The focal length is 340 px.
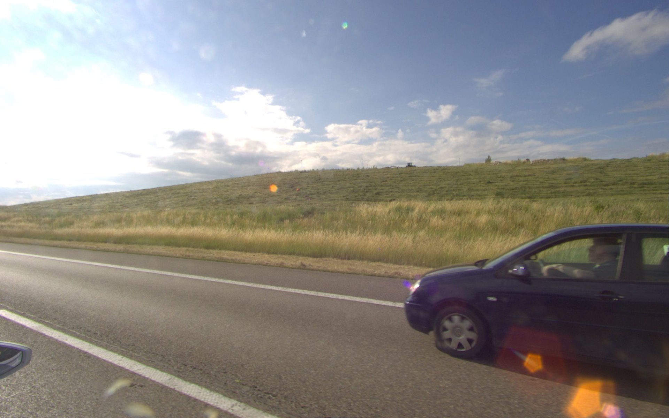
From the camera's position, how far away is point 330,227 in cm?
2455

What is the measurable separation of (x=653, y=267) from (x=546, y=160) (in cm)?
7573

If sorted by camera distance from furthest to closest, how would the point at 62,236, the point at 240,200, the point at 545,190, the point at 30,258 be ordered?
1. the point at 240,200
2. the point at 545,190
3. the point at 62,236
4. the point at 30,258

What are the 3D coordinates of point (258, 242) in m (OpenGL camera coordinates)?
(-3.72, -1.60, -16.84)

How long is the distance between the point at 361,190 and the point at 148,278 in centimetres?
4106

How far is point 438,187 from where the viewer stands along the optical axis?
45712mm

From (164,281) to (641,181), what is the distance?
44.9 metres

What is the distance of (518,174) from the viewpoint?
51.8 meters

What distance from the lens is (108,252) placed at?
15.8 metres

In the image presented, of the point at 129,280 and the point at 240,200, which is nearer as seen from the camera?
the point at 129,280

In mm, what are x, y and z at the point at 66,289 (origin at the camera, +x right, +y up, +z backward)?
(-5688, -1652, -7256)

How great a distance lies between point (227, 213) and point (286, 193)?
18704mm

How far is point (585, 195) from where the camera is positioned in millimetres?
31881

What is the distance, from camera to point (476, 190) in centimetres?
4108

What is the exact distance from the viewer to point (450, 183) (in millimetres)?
48129

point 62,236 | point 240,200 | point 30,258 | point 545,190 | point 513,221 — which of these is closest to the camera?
point 30,258

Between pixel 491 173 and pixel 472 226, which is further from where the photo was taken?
pixel 491 173

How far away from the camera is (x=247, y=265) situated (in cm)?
1162

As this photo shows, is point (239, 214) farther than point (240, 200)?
No

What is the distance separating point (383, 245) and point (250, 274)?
6169mm

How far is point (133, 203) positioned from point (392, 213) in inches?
2443

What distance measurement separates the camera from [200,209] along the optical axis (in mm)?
49959

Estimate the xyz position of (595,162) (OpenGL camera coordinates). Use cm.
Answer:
(4500, 772, -5905)
